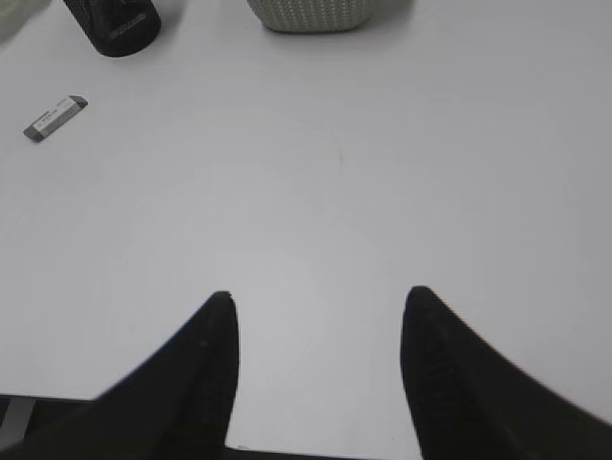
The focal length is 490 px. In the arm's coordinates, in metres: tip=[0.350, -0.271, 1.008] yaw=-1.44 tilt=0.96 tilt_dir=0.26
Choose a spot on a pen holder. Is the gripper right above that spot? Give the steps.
Pen holder: pixel (316, 20)
Going straight down, the gripper lands at: (381, 441)
Error right in the image: about -0.035 m
Error up in the image: about 0.378 m
Image right, in the arm's axes = (cos(yaw), sin(yaw)) = (cos(-1.44), sin(-1.44)) = (0.130, -0.991)
Image up, in the arm's axes = (-sin(yaw), cos(yaw)) = (0.991, 0.130)
Move = error right * image right + error up * image up = -0.035 * (0.130, -0.991) + 0.378 * (0.991, 0.130) = (0.370, 0.084) m
Target = tip + move = (0.350, -0.271) + (0.370, 0.084) = (0.720, -0.187) m
Length of the move = sqrt(0.370^2 + 0.084^2) = 0.379 m
Lined up (within 0.02 m)? 0.379 >= 0.02, so no
